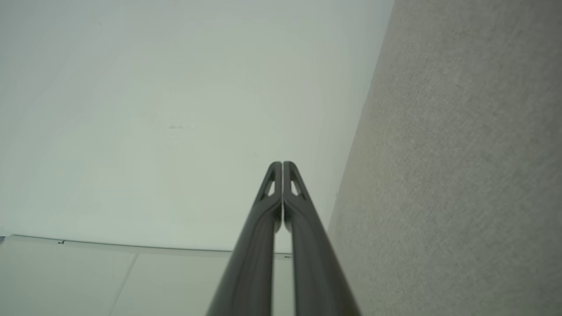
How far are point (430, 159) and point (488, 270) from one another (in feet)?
0.316

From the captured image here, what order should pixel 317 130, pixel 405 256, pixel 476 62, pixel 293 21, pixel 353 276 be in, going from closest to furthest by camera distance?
pixel 476 62 < pixel 405 256 < pixel 353 276 < pixel 293 21 < pixel 317 130

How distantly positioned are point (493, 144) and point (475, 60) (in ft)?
0.217

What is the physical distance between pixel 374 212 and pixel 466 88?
7.77 inches

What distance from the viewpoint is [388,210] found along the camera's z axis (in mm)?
268

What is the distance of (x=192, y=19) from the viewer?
483mm

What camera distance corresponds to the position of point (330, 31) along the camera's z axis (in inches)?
20.13

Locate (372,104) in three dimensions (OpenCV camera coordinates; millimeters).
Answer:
(148, -83, 347)

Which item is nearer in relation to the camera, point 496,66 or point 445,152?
point 496,66

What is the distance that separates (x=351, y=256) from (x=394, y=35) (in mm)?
360

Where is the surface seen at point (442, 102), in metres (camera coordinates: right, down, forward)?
(0.144, -0.047, 0.188)

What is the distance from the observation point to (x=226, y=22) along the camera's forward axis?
48.6 cm

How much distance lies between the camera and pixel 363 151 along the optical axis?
0.369m

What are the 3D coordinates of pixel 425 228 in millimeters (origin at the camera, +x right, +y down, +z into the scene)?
(137, 69, 200)

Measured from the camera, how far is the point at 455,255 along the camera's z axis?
16.6cm

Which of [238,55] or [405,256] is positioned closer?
[405,256]

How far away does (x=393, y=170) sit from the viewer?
0.861 ft

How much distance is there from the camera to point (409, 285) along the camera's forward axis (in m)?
0.219

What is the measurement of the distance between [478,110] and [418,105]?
0.232ft

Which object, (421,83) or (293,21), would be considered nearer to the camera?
(421,83)

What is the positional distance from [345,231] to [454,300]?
10.63 inches

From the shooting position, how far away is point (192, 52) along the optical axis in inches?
20.17

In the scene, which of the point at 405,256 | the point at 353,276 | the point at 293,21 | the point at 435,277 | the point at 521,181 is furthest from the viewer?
the point at 293,21
